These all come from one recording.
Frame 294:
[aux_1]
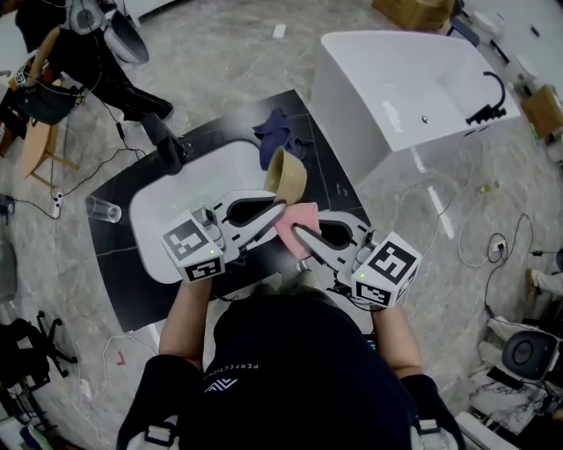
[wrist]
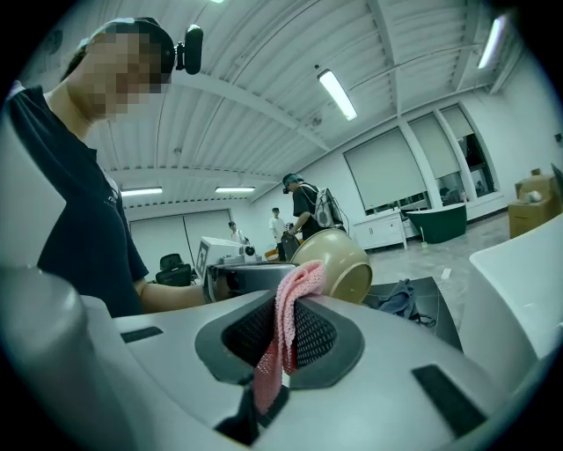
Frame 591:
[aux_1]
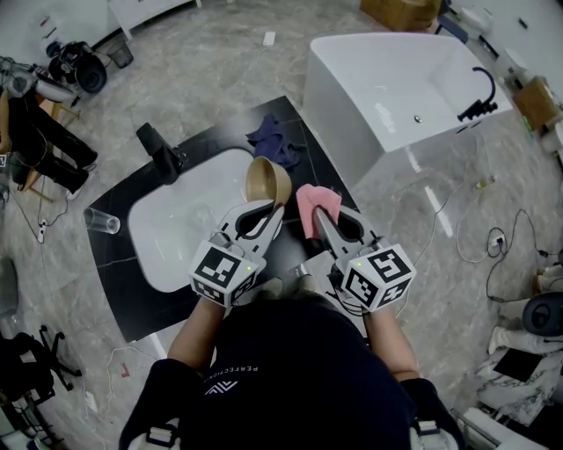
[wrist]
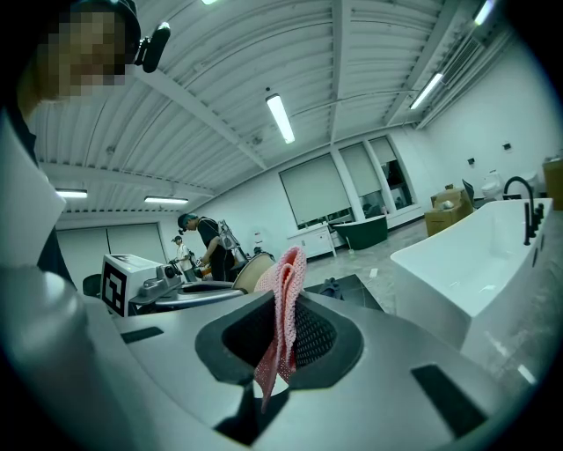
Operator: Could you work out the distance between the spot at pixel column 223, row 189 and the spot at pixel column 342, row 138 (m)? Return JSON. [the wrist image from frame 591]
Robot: {"result_m": 3.67}
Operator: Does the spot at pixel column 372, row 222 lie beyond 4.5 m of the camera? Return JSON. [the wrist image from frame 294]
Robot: {"result": false}
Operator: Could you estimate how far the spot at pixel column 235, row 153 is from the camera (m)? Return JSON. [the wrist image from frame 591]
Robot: {"result_m": 2.65}
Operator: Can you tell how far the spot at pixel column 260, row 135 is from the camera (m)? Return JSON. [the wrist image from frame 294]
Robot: {"result_m": 2.29}
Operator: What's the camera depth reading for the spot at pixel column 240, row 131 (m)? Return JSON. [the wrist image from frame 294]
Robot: {"result_m": 2.02}
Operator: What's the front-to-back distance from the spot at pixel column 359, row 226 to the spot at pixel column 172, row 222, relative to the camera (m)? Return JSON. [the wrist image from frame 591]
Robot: {"result_m": 1.25}
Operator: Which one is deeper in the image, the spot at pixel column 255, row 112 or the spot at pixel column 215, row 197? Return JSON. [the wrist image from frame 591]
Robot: {"result": "spot at pixel column 215, row 197"}
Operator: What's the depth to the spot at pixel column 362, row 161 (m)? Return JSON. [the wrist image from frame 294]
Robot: {"result_m": 2.83}
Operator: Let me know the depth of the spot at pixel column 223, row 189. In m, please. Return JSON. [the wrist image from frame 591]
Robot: {"result_m": 3.81}
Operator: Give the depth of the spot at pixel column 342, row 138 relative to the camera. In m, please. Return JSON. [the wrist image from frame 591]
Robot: {"result_m": 2.96}
